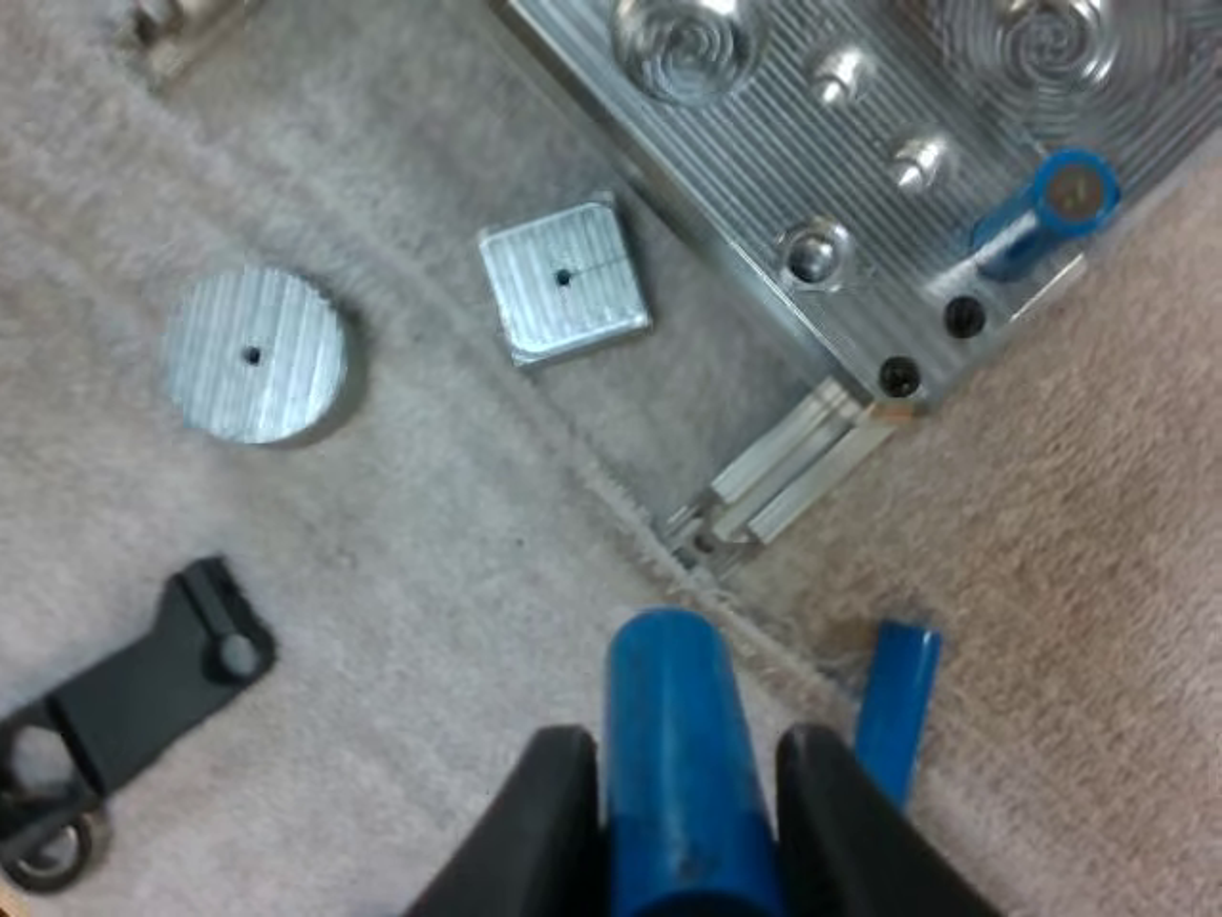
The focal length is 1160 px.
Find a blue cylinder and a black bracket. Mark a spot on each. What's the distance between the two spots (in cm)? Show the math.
Blue cylinder: pixel (905, 654), depth: about 33.4 cm
Black bracket: pixel (205, 650), depth: about 33.8 cm
Difference across the image: about 20.2 cm
Depth difference = 33.8 - 33.4 = 0.4 cm
Total distance = sqrt(difference across the image^2 + depth difference^2) = sqrt(20.2^2 + 0.4^2) = 20.2 cm
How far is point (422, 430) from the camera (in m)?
0.35
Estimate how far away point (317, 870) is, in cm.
34.7
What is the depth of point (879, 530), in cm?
35.0
